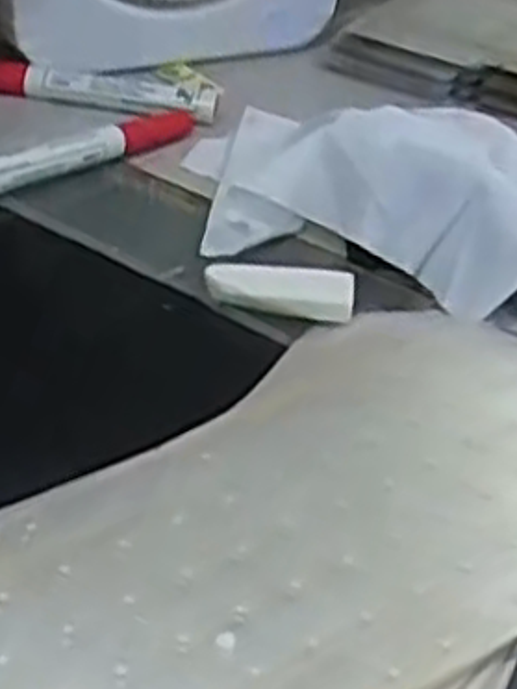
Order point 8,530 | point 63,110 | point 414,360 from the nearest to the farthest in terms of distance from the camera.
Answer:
1. point 8,530
2. point 414,360
3. point 63,110

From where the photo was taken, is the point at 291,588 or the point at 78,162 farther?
the point at 78,162

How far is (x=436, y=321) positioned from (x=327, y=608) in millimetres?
162

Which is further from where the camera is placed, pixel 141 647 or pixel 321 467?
pixel 321 467

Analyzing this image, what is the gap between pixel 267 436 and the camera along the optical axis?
0.374 meters

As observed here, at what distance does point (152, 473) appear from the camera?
1.159 feet

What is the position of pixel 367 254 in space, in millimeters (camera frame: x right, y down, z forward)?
(44, -36, 472)

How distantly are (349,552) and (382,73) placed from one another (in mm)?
384

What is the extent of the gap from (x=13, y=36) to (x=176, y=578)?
36.3 centimetres

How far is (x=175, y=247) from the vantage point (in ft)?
1.558

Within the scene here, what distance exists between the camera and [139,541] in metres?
0.329

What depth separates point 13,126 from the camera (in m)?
0.578

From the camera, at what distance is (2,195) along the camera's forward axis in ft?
1.627

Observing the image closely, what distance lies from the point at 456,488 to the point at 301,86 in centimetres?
36.4

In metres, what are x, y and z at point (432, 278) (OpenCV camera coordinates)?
(0.068, -0.026, 0.462)

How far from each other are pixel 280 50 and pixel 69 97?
0.471 feet

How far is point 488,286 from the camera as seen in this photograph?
45.3cm

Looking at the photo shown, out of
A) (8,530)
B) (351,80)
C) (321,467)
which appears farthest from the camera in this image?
(351,80)

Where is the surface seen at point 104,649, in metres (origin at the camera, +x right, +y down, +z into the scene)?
(-0.039, 0.078, 0.298)

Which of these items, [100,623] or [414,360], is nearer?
[100,623]

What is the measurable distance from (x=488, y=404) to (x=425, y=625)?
0.105 meters

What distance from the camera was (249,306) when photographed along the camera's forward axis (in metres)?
0.440

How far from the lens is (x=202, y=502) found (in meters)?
0.345
